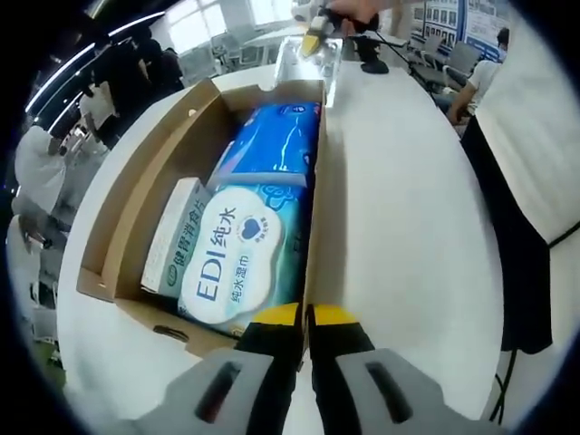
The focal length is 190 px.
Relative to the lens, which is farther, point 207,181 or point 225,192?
point 207,181

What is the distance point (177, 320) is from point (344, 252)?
0.164 m

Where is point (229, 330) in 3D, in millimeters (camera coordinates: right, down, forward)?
(-50, 76, 112)

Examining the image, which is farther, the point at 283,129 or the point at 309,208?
the point at 283,129

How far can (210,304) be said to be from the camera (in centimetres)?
11.3

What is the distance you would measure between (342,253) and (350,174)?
105mm

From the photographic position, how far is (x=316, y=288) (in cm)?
17.3

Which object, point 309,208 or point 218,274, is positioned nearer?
point 218,274

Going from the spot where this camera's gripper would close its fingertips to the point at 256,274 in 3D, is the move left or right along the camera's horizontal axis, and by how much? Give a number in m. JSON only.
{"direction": "left", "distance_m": 0.027}

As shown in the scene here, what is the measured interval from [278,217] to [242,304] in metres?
0.067

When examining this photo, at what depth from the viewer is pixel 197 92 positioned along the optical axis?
21.6 centimetres

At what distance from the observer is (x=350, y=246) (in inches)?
7.47

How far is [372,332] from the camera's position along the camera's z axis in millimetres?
146

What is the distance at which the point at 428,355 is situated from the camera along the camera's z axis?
122 mm

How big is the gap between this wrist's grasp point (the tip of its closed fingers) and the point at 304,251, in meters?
0.038

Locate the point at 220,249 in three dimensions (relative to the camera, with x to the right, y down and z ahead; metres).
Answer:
(-0.059, 0.021, 0.130)

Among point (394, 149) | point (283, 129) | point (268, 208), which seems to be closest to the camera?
point (268, 208)

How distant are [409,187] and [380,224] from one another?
2.88 inches

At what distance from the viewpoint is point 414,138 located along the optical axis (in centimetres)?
26.1

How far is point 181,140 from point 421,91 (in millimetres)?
574

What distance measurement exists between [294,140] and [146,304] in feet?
0.680

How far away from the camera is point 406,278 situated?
165mm

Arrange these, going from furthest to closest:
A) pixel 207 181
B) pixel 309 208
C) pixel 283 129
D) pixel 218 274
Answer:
pixel 207 181, pixel 283 129, pixel 309 208, pixel 218 274

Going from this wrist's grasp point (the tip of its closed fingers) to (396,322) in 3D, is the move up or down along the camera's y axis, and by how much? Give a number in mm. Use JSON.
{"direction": "down", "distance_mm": 45}

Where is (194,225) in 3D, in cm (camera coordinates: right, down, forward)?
(-10.4, 0.4, 16.6)

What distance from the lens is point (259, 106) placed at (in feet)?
0.754

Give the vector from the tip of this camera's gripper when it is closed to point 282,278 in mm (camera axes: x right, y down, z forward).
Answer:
(-10, -11, 2)
